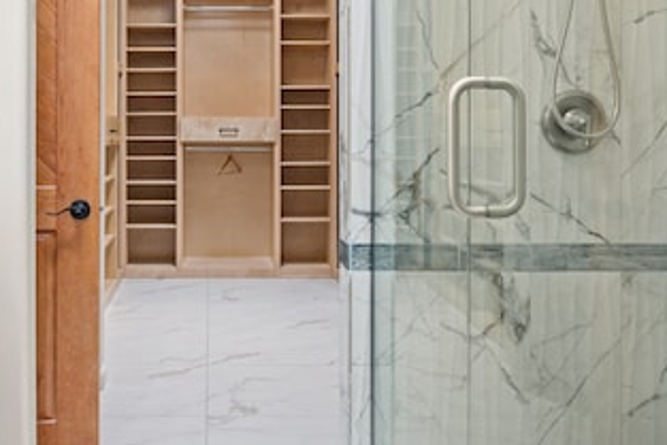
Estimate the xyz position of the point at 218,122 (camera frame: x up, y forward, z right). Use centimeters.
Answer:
(77, 556, -88)

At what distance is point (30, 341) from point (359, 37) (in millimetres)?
1272

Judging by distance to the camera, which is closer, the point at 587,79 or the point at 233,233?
the point at 587,79

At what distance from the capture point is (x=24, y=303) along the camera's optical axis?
197 cm

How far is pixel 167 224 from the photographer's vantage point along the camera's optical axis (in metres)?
5.74

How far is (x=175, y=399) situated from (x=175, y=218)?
2684 mm

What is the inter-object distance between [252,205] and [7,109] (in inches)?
161

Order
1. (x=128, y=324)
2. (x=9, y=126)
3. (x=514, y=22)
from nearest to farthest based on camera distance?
(x=514, y=22)
(x=9, y=126)
(x=128, y=324)

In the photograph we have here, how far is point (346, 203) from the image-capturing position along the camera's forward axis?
218cm

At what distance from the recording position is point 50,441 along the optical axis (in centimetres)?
232

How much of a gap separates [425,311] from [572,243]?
419mm

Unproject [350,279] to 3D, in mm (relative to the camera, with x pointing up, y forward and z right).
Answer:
(-158, 2165, 40)

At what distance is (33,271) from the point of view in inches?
79.3

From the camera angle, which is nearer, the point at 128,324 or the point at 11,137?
the point at 11,137

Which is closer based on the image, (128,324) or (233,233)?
(128,324)

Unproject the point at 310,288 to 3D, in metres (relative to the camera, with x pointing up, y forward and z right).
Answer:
(-0.46, 5.44, -0.19)

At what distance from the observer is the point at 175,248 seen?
5736 millimetres

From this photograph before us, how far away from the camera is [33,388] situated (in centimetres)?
205

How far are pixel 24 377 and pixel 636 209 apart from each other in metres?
1.58

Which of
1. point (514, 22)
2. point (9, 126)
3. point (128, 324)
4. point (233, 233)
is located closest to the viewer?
point (514, 22)

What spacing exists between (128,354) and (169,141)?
2.34 m

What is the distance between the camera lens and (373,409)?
7.11 ft

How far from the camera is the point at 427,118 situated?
72.0 inches
